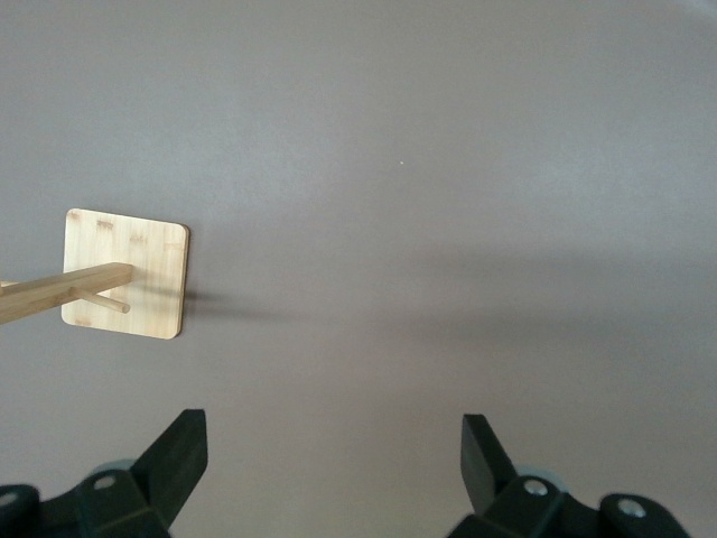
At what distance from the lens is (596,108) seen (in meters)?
0.56

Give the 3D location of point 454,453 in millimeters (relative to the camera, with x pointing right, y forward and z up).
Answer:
(135, 635, -263)

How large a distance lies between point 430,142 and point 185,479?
0.52 metres

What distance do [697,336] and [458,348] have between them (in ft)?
1.11

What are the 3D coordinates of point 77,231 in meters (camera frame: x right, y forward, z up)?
(-0.382, 0.578, 0.057)

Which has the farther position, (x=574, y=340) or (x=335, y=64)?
(x=574, y=340)

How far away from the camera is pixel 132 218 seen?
577mm

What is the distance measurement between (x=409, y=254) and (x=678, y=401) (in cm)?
44.8

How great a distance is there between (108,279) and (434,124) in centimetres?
45.3

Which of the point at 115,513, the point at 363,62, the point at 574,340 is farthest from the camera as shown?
the point at 574,340

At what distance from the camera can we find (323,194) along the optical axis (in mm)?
581

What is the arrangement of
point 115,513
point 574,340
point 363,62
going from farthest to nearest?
1. point 574,340
2. point 363,62
3. point 115,513

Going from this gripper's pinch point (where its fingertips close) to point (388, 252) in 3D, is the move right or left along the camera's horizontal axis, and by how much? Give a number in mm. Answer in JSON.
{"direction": "right", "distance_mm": 46}

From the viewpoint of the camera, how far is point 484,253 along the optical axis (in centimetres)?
59.3

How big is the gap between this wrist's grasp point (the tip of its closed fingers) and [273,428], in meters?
0.51

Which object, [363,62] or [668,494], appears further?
[668,494]

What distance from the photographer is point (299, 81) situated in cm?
56.0

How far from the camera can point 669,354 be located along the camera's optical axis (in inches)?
24.15

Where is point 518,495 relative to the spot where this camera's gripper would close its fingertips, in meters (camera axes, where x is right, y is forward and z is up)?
(0.047, -0.062, 0.009)

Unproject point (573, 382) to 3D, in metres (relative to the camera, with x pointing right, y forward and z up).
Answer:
(0.303, 0.619, -0.156)

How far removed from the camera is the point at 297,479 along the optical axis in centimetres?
64.1

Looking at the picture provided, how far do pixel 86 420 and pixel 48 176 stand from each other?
13.76 inches

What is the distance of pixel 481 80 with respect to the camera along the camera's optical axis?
560 millimetres

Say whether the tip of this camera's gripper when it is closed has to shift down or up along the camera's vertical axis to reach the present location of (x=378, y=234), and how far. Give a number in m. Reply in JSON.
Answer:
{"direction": "up", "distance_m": 0.115}

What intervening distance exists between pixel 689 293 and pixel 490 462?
641 millimetres

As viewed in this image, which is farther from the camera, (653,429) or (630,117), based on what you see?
(653,429)

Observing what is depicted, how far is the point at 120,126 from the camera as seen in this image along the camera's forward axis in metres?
0.57
